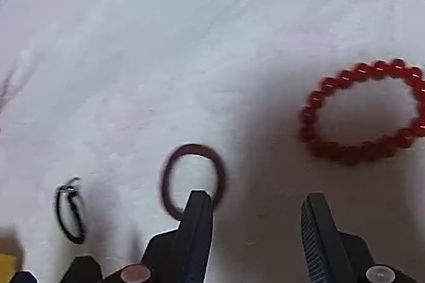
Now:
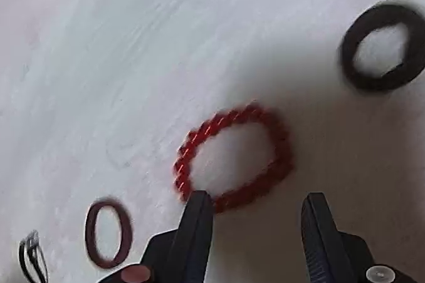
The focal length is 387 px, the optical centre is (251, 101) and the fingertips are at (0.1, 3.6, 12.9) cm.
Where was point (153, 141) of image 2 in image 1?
[266, 90]
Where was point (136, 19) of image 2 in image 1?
out of view
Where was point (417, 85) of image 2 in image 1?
out of view
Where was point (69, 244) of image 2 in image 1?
[130, 192]
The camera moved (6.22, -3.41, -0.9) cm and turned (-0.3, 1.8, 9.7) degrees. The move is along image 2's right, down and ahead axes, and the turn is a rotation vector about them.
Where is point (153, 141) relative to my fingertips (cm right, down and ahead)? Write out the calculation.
In image 1: (266, 90)
Lens distortion: small
Corrected for the turn = (266, 90) rotated by (0.3, -1.8, -9.7) degrees = (252, 87)
Parallax in x = 252 - 153 = 99 px
Pixels from centre = 252 - 251 = 1 px
Depth = (focal length * move right - pixels from centre * move ahead) / parallax = (387 * 6.22 - 1 * (-0.9)) / 99 = (2407.14 - (-0.9)) / 99 = 2408.04 / 99 = 24.3 cm
Right of the camera ≈ -6.4 cm
Down from the camera ≈ 2.6 cm
Offset = (right, down, depth) - fingertips = (-6.4, 2.6, 24.3) - (0.1, 3.6, 12.9) = (-6.5, -1.0, 11.4) cm
Between the fingers? no
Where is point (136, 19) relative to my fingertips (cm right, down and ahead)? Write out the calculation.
In image 1: out of view, so can't triangulate
Depth by eye ≈ 31.3 cm
Right of the camera ≈ -9.8 cm
Down from the camera ≈ -7.0 cm
Offset = (right, down, depth) - fingertips = (-9.8, -7.0, 31.3) - (0.1, 3.6, 12.9) = (-9.9, -10.6, 18.4) cm
Between the fingers? no
